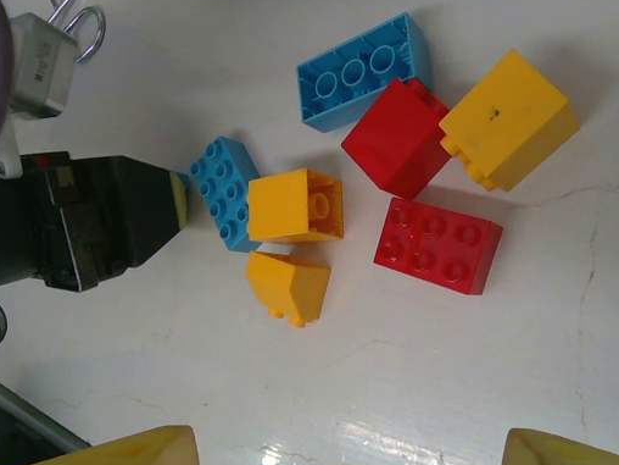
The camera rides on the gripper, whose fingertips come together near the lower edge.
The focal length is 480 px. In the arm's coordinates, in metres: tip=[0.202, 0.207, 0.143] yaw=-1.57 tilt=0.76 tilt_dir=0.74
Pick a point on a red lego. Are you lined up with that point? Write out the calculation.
Red lego: pixel (445, 248)
Spot straight below the gripper: (513, 376)
Error right in the image ≈ -0.023 m
Error up in the image ≈ 0.055 m
Image right, in the arm's axes = (cos(yaw), sin(yaw)) = (cos(-1.57), sin(-1.57)) = (0.001, -1.000)
Image up, in the arm's axes = (-sin(yaw), cos(yaw)) = (1.000, 0.001)
Move = error right × image right + error up × image up = -0.023 × (0.001, -1.000) + 0.055 × (1.000, 0.001) = (0.055, 0.023) m
Goal = tip + move = (0.202, 0.207) + (0.055, 0.023) = (0.257, 0.230) m
Length of the move = √(0.055² + 0.023²) = 0.060 m
Lined up (within 0.02 m)? 0.060 ≥ 0.02, so no
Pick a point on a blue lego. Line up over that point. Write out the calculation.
Blue lego: pixel (339, 83)
Spot straight below the gripper: (513, 376)
Error right in the image ≈ -0.075 m
Error up in the image ≈ 0.139 m
Image right, in the arm's axes = (cos(yaw), sin(yaw)) = (cos(-1.57), sin(-1.57)) = (0.001, -1.000)
Image up, in the arm's axes = (-sin(yaw), cos(yaw)) = (1.000, 0.001)
Move = error right × image right + error up × image up = -0.075 × (0.001, -1.000) + 0.139 × (1.000, 0.001) = (0.139, 0.075) m
Goal = tip + move = (0.202, 0.207) + (0.139, 0.075) = (0.341, 0.282) m
Length of the move = √(0.139² + 0.075²) = 0.158 m
Lined up before the move (within 0.02 m)? 0.158 ≥ 0.02, so no
